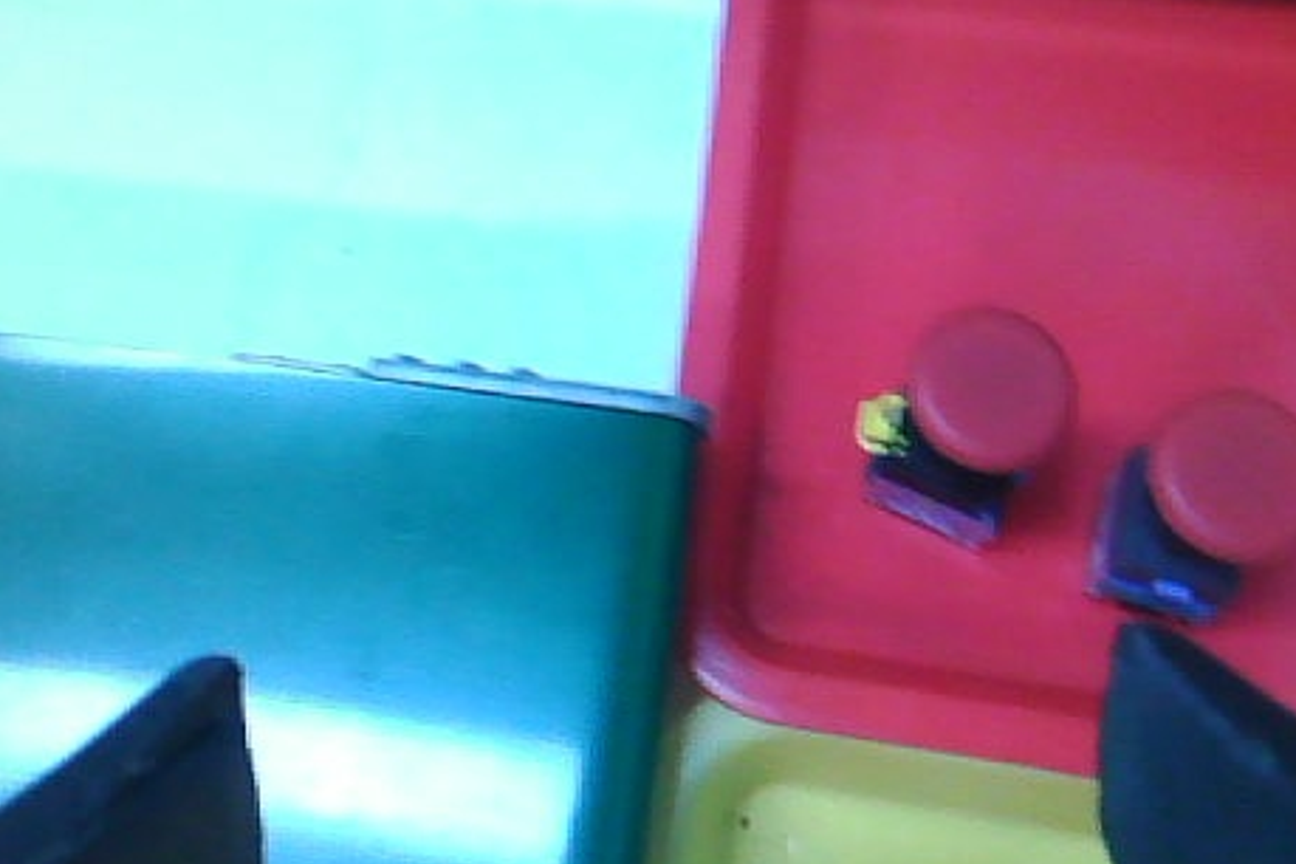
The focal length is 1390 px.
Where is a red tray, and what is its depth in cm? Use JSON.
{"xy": [1105, 111], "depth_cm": 41.2}
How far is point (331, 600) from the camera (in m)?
0.31
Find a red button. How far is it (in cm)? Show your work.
Location: (1235, 464)
Endpoints: (1188, 542), (1287, 411)
Apparent size = sqrt((1287 - 1188)^2 + (542 - 411)^2) = 164 px
Actual size: about 3.6 cm
Depth = focal length * actual size / apparent size = 1390 * 3.6 / 164 = 30.5 cm
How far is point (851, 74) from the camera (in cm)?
42.1
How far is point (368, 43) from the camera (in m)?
0.43
